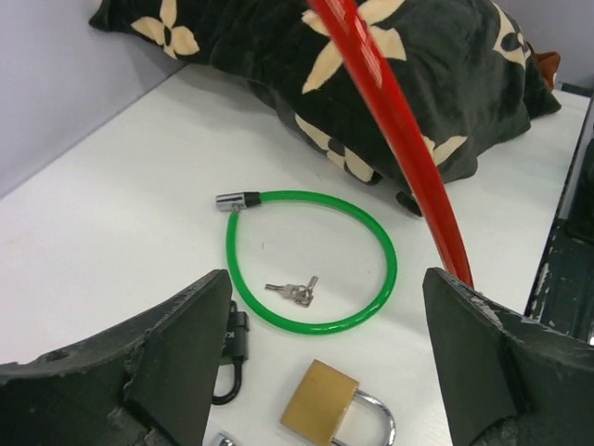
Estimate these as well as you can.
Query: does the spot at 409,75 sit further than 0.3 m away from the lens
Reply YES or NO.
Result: YES
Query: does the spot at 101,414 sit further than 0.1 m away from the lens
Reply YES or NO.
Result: NO
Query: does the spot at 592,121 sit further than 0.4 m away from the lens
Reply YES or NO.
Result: YES
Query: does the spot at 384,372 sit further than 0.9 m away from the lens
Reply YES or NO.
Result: NO
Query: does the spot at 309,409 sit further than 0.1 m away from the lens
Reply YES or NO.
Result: YES
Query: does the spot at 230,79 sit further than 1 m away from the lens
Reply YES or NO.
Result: NO
